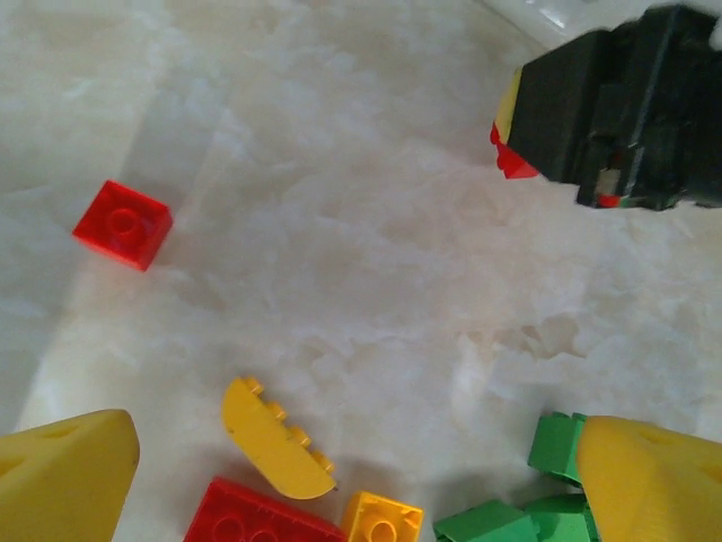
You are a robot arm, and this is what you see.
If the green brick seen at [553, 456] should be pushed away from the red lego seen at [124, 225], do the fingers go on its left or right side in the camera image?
Left.

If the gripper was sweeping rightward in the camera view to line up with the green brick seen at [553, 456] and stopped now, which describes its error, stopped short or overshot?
Stopped short.

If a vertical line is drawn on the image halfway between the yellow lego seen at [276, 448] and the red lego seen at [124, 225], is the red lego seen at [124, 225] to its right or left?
Left.

